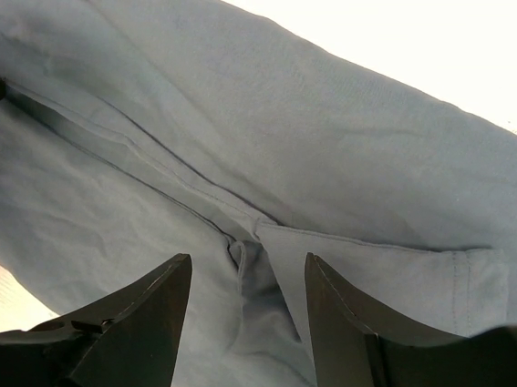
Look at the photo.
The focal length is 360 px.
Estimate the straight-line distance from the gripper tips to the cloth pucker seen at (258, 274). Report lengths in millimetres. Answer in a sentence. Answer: Measured at the fingertips, my distance to the cloth pucker seen at (258, 274) is 68 millimetres.
